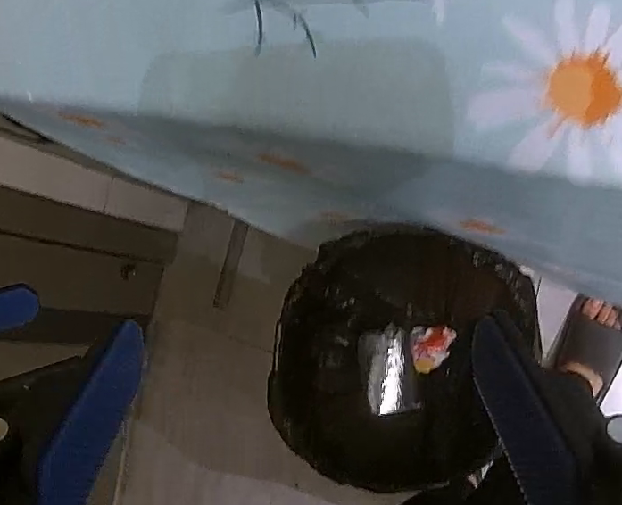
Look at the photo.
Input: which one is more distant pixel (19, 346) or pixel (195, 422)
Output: Pixel (195, 422), it's more distant.
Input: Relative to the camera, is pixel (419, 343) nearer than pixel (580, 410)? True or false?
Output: false
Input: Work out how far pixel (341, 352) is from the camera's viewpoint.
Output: It's 56.6 centimetres away.
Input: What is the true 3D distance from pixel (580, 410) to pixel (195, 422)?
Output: ~118.2 centimetres
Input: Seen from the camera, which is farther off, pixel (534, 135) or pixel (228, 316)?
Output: Pixel (228, 316), it's more distant.
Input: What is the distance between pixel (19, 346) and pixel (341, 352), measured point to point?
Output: Looks like 66.7 centimetres.
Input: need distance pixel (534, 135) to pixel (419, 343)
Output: I'd say 46.7 centimetres.
